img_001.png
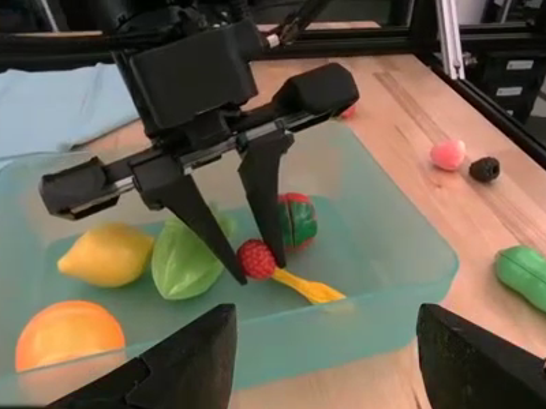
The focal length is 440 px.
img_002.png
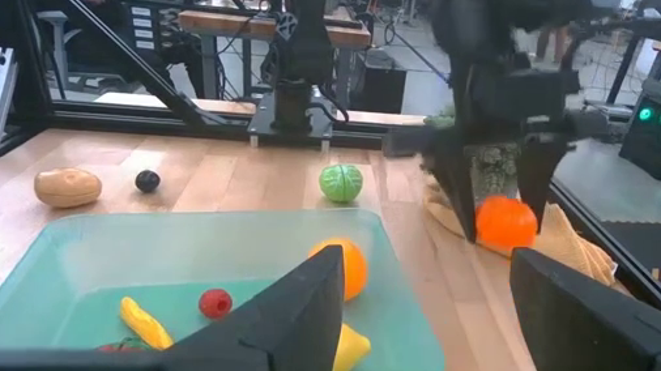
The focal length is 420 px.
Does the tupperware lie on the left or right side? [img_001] right
